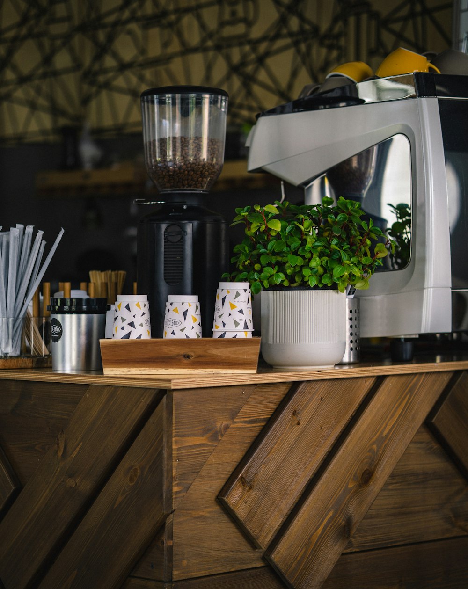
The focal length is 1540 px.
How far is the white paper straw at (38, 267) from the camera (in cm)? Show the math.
Edge pixels: (44, 240), (30, 289)
Physical span ~ 10.2 cm
Span in pixels = sqrt((44 - 30)**2 + (289 - 240)**2) = 51 px
Distance from the camera = focal length * physical span / span in pixels = 1540 * 10.2 / 51 = 308.0 cm
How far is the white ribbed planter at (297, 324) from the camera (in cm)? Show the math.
Edge pixels: (261, 329), (346, 329)
Physical span ~ 16.0 cm
Span in pixels = 346 - 261 = 85 px
Distance from the camera = focal length * physical span / span in pixels = 1540 * 16.0 / 85 = 289.9 cm
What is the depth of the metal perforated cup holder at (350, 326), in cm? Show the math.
Edge pixels: (354, 297), (349, 364)
Physical span ~ 13.2 cm
Span in pixels = sqrt((354 - 349)**2 + (364 - 297)**2) = 67 px
Distance from the camera = focal length * physical span / span in pixels = 1540 * 13.2 / 67 = 303.4 cm
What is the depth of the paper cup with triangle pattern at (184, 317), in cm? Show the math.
Edge pixels: (182, 295), (182, 338)
Physical span ~ 8.1 cm
Span in pixels = 338 - 295 = 43 px
Distance from the camera = focal length * physical span / span in pixels = 1540 * 8.1 / 43 = 290.1 cm
